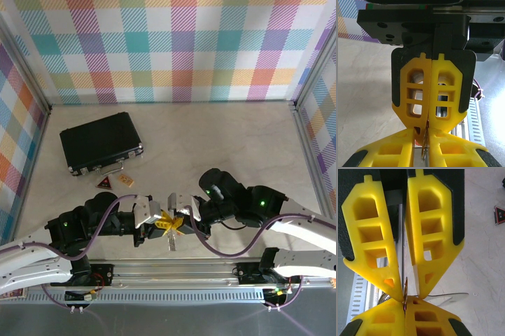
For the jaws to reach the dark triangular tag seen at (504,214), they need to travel 0.292 m right, 0.001 m up and 0.334 m forward.
